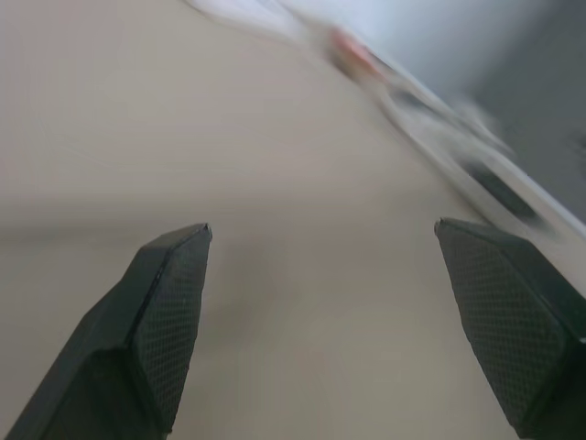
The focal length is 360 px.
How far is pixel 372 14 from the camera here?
0.901 m

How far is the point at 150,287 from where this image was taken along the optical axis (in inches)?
2.54

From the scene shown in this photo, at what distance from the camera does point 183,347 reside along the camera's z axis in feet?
0.253

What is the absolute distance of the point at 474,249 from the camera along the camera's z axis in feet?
0.267

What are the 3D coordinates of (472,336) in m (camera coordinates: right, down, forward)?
(0.041, 0.027, 0.082)

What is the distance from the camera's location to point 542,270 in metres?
0.066

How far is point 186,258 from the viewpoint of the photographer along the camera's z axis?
0.263 feet

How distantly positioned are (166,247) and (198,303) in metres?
0.021

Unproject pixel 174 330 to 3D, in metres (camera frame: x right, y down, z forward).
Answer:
(-0.024, 0.022, 0.072)

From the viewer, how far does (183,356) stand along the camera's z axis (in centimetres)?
7.7

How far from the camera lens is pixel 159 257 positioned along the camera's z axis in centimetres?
7.2

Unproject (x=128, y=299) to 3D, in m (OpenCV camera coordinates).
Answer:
(-0.029, 0.014, 0.063)

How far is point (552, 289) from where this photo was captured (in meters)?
0.062
